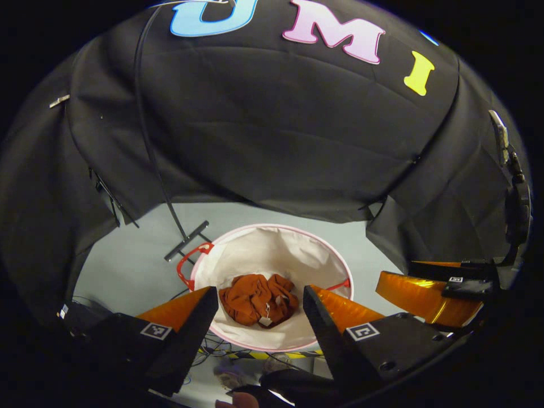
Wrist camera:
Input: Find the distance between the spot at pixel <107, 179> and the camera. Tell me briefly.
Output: The camera is 25.2 in from the spot at pixel <107, 179>.
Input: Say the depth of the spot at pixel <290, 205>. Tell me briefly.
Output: The camera is 40.4 in from the spot at pixel <290, 205>.
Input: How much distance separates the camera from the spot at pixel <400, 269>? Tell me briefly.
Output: Close to 40.7 in.
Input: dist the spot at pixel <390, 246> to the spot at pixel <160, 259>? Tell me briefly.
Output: Roughly 59.9 in in a straight line.
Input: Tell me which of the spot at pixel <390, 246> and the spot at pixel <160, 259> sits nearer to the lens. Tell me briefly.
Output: It's the spot at pixel <160, 259>.
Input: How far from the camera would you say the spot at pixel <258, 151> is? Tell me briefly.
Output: I'd say 27.9 in.
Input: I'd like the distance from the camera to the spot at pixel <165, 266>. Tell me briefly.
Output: Close to 31.4 in.
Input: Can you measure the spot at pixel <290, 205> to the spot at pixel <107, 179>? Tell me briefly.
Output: roughly 40.8 in
